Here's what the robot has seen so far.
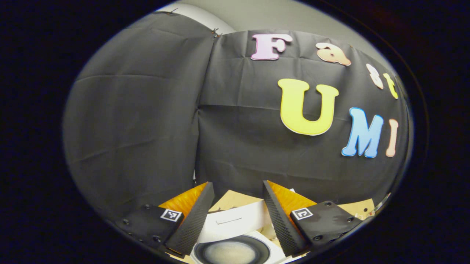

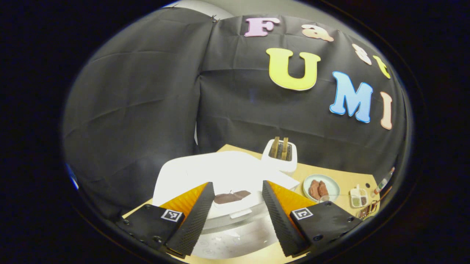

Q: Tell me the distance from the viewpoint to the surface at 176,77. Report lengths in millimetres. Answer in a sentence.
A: The surface at 176,77 lies at roughly 663 millimeters from the camera.
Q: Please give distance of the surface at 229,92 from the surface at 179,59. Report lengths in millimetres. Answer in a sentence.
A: Measured in 3D, the distance from the surface at 229,92 to the surface at 179,59 is 491 millimeters.
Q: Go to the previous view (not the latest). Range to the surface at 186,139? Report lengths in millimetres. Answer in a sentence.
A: In camera coordinates, the surface at 186,139 has a depth of 741 millimeters.
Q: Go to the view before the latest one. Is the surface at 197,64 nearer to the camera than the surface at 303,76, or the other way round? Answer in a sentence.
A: In the comparison between the surface at 303,76 and the surface at 197,64, the closer to the camera is the surface at 303,76.
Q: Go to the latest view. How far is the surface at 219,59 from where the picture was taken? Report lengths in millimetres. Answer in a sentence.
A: The surface at 219,59 sits 724 millimeters from the camera.
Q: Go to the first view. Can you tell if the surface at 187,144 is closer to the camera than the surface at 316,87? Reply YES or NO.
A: NO
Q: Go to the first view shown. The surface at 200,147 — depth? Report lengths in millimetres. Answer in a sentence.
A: The surface at 200,147 has a depth from the camera of 828 millimeters.
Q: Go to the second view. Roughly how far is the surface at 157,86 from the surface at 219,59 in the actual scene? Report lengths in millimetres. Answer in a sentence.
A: The distance of the surface at 157,86 from the surface at 219,59 is about 503 millimeters.
